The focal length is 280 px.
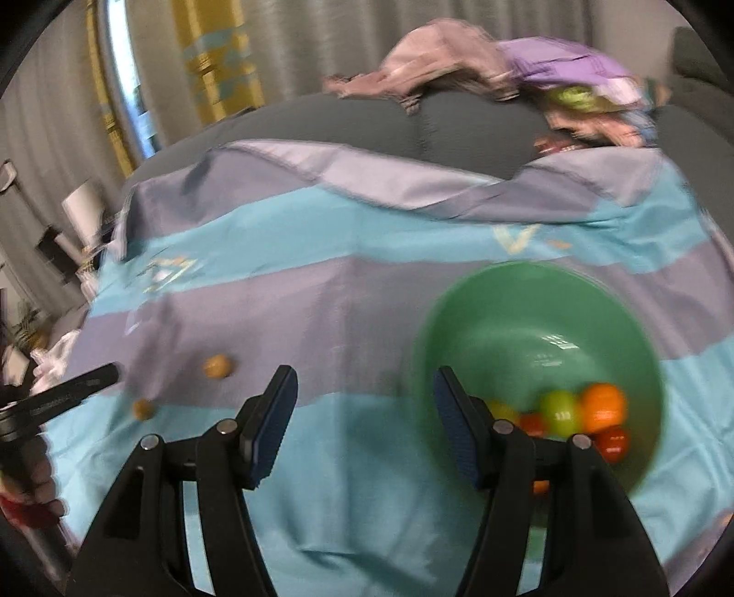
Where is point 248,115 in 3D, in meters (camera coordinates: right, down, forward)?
(-0.259, -0.398, 0.473)

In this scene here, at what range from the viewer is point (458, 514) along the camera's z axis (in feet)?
0.48

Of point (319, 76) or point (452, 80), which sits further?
point (319, 76)

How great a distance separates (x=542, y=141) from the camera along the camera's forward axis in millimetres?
380

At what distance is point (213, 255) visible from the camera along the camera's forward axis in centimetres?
43.1

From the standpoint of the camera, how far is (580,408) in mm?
162

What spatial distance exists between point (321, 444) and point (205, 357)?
0.19 meters

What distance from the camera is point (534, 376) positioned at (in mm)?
212

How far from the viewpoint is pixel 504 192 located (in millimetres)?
369

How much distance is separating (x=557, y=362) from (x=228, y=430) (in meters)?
0.26

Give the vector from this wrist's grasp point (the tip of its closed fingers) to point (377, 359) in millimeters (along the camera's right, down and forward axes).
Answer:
(7, 13, 103)

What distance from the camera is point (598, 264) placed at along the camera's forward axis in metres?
0.30

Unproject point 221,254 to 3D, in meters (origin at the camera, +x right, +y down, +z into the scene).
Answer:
(-0.248, -0.077, 0.426)

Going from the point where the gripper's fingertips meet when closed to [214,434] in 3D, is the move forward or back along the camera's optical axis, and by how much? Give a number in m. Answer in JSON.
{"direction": "back", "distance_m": 0.064}

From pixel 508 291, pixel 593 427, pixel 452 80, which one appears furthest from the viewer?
pixel 452 80

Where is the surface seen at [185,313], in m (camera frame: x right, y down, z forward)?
(-0.252, 0.019, 0.329)

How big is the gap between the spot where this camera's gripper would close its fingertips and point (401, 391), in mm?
100

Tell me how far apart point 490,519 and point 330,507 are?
0.490 feet

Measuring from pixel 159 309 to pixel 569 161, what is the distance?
2.246ft

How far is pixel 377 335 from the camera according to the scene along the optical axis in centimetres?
24.8

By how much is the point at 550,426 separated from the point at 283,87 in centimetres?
104.5

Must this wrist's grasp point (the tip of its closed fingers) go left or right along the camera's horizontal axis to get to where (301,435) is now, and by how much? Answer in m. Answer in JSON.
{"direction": "left", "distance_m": 0.055}

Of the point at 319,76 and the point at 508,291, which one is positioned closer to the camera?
the point at 508,291

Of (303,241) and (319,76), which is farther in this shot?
(319,76)

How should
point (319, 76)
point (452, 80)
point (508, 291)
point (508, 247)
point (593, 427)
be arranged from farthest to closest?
point (319, 76) > point (452, 80) > point (508, 247) > point (508, 291) > point (593, 427)

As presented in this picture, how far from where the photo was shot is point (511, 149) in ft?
1.36

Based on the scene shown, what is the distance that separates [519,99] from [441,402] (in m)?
0.58
